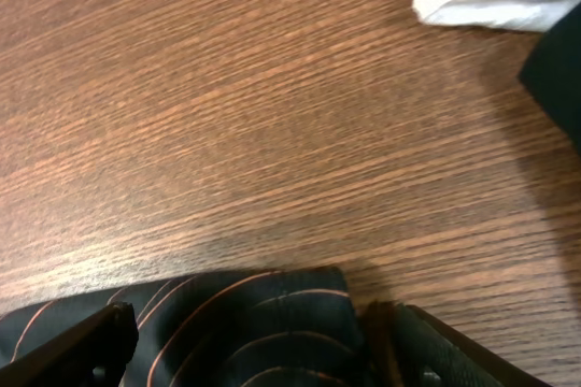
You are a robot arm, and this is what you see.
Q: in the cam frame, jaws up or down toward the black garment seen at (x=580, y=74)
Answer in a sentence.
A: In the camera picture, the vertical way to aim at the black garment seen at (x=580, y=74) is up.
Q: Is the target, the black garment seen at (x=580, y=74), left or right of where the fingers are? Answer in a sentence.
A: To center on the black garment seen at (x=580, y=74), the arm must translate right.
Q: would 40 mm of forward travel leave the gripper short of the black garment seen at (x=580, y=74)
Yes or no?
A: no
